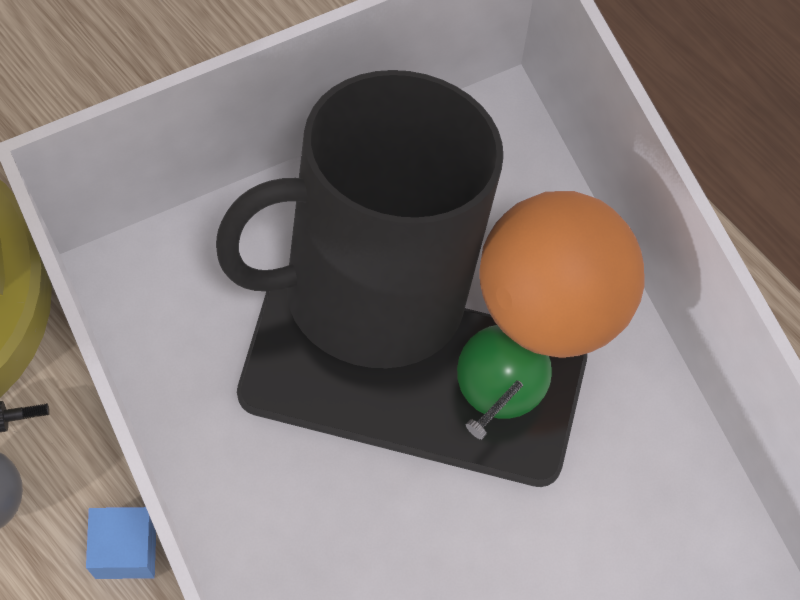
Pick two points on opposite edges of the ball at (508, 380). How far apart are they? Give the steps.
Actual size ≈ 4.1 cm
Endpoints: (462, 352), (540, 400)
Size in the image = √((540 - 462)² + (400 - 352)²) = 92 px
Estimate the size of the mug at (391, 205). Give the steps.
Actual size ≈ 13.4 cm
Endpoints: (299, 326), (473, 99)
Size in the image = √((473 - 299)² + (326 - 99)²) = 286 px
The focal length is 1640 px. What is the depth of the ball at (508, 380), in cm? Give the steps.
Distance from the camera = focal length · actual size / size in the image = 1640 · 4.1 / 92 = 73.1 cm
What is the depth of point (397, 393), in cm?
76.5
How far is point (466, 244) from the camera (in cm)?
69.8
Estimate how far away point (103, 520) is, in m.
0.73
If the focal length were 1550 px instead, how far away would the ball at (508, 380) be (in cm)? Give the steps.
Distance from the camera = focal length · actual size / size in the image = 1550 · 4.1 / 92 = 69.1 cm
